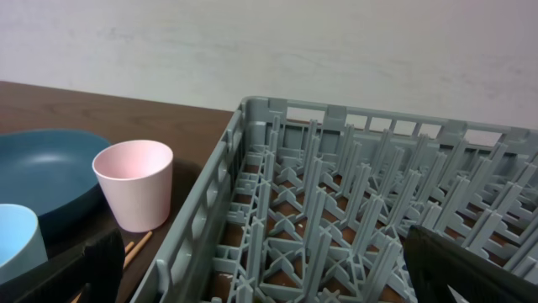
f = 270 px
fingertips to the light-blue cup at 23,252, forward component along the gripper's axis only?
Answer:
Around 59 millimeters to go.
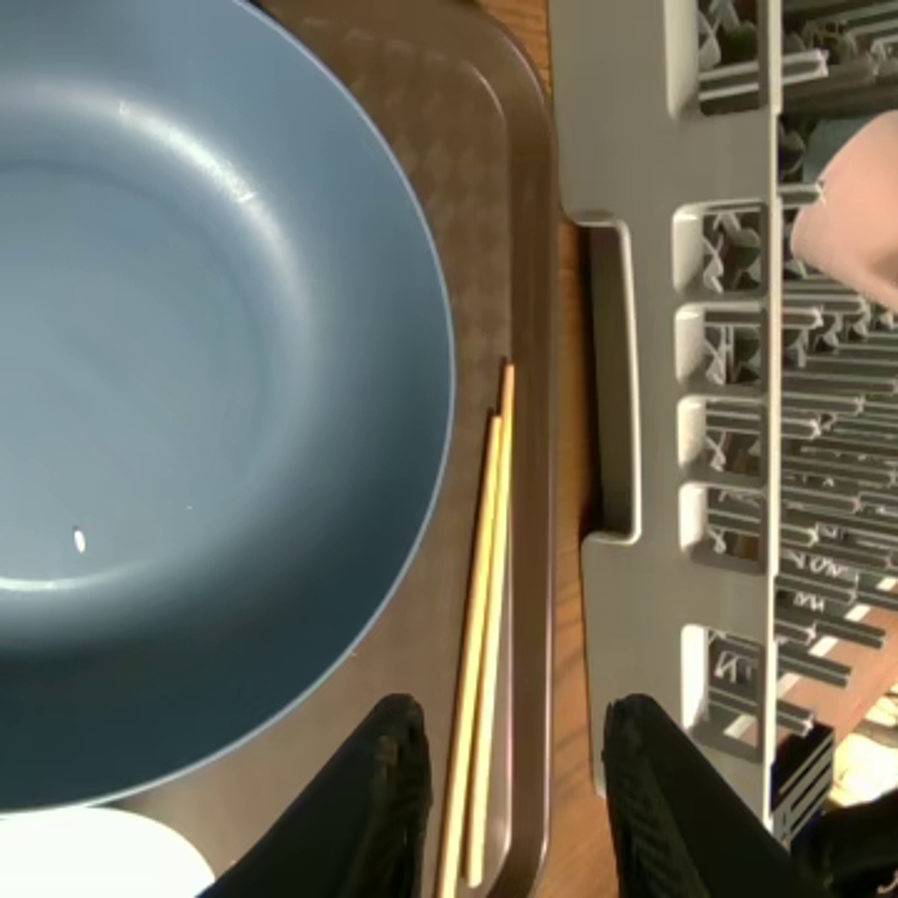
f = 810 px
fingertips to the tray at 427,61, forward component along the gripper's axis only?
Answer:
Around 260 millimeters to go.
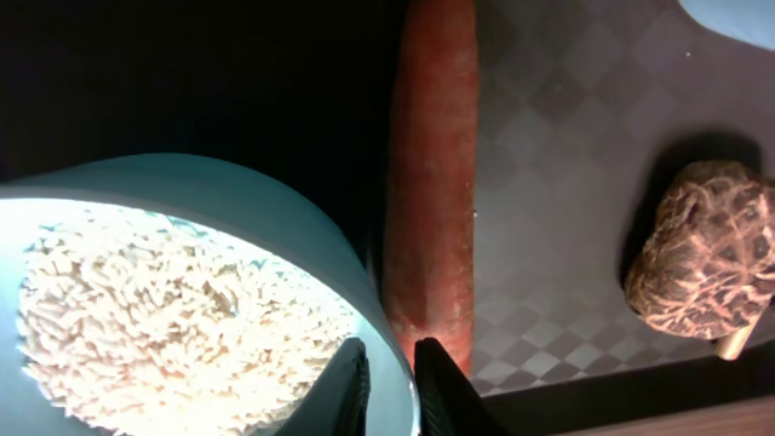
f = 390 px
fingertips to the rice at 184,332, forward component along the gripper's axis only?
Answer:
Around 13 millimeters to go.
